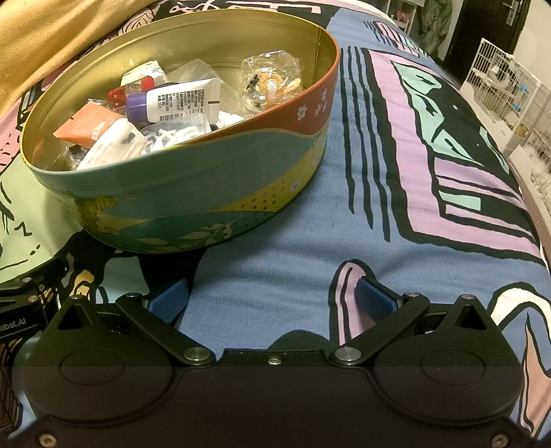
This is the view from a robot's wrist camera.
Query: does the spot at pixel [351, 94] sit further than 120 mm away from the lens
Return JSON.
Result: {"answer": true}
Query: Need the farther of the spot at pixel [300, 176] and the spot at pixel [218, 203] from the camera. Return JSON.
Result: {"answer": "spot at pixel [300, 176]"}
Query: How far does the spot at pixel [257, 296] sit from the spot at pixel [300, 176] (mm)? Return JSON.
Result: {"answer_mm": 81}
